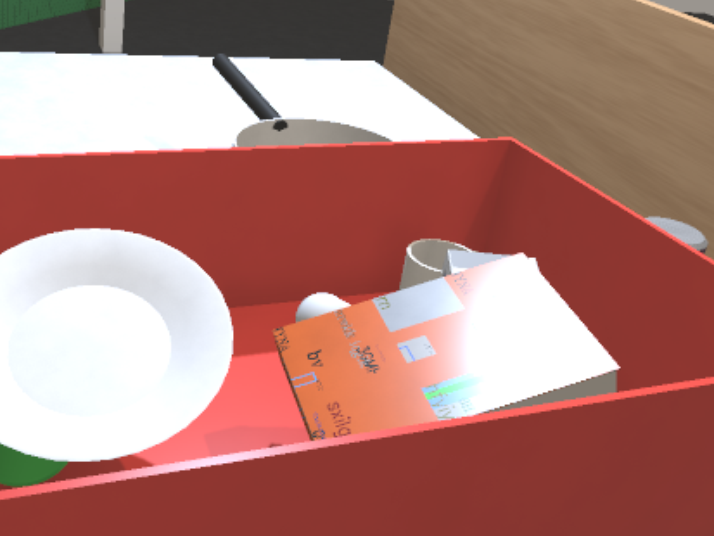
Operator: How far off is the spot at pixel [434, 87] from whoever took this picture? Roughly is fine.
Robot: I'd say 1665mm.
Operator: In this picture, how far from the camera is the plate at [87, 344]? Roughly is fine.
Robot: Close to 657mm.
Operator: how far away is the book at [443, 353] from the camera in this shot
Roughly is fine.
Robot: The book at [443, 353] sits about 678mm away.
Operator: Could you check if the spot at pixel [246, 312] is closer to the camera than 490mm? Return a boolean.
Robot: False
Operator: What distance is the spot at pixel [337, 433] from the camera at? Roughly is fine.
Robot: About 632mm from the camera.
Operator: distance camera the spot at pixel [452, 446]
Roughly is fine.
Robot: Its depth is about 524mm.
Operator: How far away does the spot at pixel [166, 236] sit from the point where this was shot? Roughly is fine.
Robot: About 834mm.
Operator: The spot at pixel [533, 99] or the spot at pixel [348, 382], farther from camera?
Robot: the spot at pixel [533, 99]
